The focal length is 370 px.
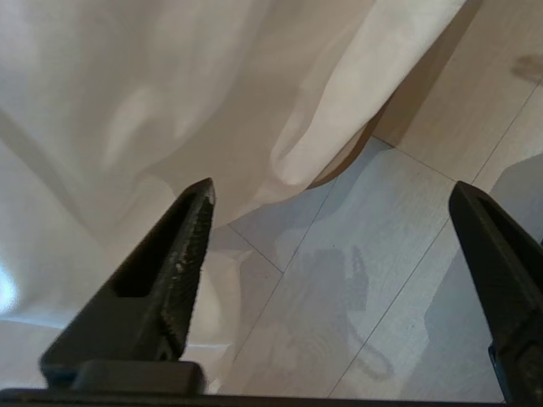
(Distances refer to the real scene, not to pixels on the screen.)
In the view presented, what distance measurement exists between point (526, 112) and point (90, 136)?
53.9 cm

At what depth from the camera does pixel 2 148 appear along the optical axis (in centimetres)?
10.6

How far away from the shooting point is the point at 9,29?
0.327 ft

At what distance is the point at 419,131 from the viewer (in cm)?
54.9

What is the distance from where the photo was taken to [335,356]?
25.28 inches

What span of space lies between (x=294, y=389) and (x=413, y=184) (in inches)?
17.41

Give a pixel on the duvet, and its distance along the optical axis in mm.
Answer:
[107, 113], 132 mm

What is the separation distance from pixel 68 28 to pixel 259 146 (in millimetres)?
169

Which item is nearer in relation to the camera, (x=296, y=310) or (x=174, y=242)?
(x=174, y=242)

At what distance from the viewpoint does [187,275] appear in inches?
3.79

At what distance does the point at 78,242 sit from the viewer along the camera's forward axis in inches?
5.15

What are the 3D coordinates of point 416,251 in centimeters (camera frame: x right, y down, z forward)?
(22.9, 7.5, 56.1)

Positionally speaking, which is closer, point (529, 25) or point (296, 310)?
point (529, 25)

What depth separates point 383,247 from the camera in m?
0.589

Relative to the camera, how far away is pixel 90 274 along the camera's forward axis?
137mm

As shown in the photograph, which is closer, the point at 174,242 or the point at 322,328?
the point at 174,242

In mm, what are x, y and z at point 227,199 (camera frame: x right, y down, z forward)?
(-33, -3, 292)

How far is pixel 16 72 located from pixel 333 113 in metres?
0.218
